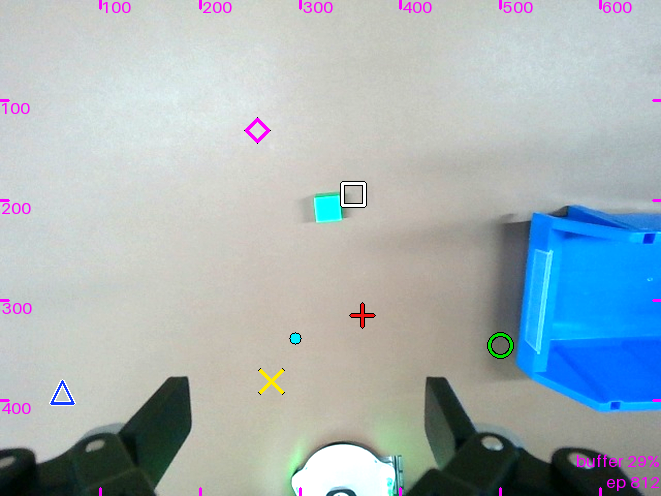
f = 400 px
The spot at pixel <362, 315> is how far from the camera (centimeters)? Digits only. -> 60.4
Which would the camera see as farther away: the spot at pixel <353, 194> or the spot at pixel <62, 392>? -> spot at pixel <62, 392>
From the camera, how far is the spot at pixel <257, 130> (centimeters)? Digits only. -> 52.5
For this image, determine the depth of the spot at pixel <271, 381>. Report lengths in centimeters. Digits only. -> 64.0
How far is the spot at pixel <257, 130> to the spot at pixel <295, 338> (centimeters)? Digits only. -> 30.9
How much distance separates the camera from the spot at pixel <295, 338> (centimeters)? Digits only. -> 61.6
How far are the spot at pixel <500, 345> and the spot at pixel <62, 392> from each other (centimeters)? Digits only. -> 70.6
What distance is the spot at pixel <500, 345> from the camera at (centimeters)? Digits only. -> 61.9
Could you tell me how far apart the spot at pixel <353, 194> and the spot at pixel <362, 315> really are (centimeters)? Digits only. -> 18.3
